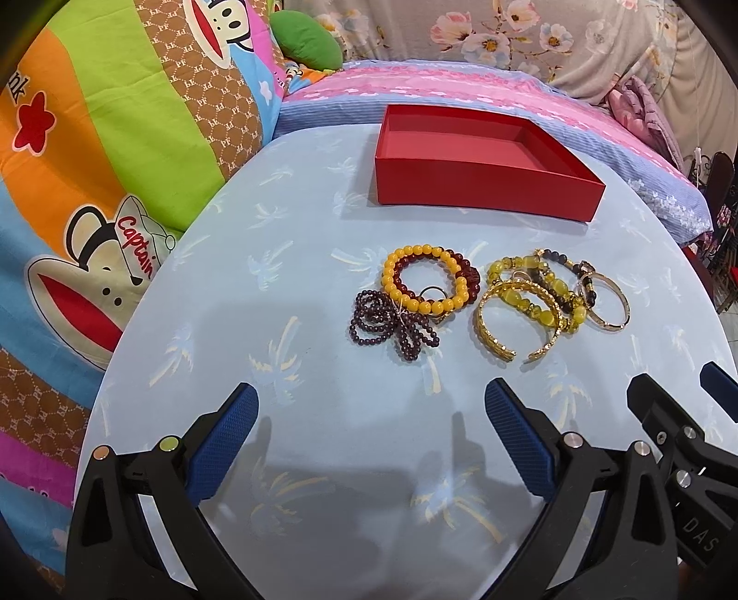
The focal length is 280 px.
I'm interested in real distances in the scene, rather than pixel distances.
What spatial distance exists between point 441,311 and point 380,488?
105 millimetres

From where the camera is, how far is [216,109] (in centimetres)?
29.5

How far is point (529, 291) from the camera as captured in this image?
178mm

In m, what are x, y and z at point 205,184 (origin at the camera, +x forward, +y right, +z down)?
(0.308, -0.216, -0.153)

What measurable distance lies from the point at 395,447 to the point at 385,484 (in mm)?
21

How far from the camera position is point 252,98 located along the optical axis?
356 millimetres

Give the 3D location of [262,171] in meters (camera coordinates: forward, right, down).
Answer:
(0.340, -0.146, -0.176)

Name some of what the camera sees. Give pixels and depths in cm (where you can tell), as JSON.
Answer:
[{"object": "dark beaded strand", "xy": [392, 326]}, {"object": "yellow bead bracelet", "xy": [427, 282]}, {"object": "red box", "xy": [480, 183], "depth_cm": 23.0}, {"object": "table", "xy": [277, 222], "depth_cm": 25.6}, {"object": "gold cuff", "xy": [517, 323], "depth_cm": 17.2}]

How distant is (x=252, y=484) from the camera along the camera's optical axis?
118 mm

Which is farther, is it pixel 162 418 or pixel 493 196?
pixel 493 196

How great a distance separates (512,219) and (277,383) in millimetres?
245

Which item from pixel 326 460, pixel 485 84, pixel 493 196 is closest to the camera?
pixel 326 460

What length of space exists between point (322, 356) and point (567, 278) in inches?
7.91

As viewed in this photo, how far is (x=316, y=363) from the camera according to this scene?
0.539 feet

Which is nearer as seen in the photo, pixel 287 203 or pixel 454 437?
pixel 454 437

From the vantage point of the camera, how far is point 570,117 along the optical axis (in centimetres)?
48.1

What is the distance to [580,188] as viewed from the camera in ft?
0.680

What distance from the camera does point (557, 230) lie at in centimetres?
23.1
